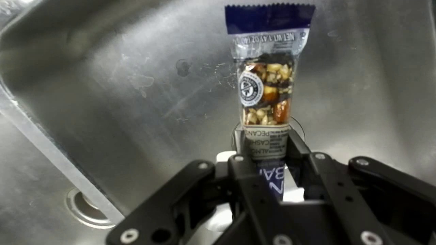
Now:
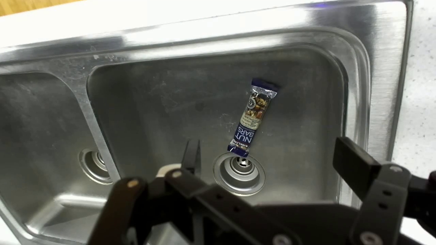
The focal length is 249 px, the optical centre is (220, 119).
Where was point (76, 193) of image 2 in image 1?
out of view
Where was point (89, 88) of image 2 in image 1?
[5, 81]
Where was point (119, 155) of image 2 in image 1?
[97, 171]
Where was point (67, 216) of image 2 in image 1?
out of view
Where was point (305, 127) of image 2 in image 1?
[334, 32]
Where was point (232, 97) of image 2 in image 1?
[220, 35]
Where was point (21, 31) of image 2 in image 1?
out of view
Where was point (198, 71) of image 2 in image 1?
[161, 18]
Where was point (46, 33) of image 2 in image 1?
out of view
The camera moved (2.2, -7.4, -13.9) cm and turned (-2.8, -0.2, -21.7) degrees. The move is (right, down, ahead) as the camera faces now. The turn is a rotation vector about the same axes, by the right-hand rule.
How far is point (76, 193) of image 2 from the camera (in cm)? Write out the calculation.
In image 1: out of view, so can't triangulate
Depth ≈ 69.8 cm
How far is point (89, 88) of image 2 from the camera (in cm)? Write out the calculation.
In image 1: (5, 81)
Lens distortion: small
With the camera's turn undone = (5, 81) rotated by (2.8, 0.2, 21.7) degrees = (35, -9)
Shift in y = -9 − 88 = -97 px
Pixels from centre = -9 − 119 = -128 px
Depth = (focal length × move down − pixels from centre × move ahead) / shift = (249 × (-7.4) − (-128) × (-13.9)) / (-97) = (-1842.6 − 1779.2) / (-97) = -3621.8 / (-97) = 37.3 cm
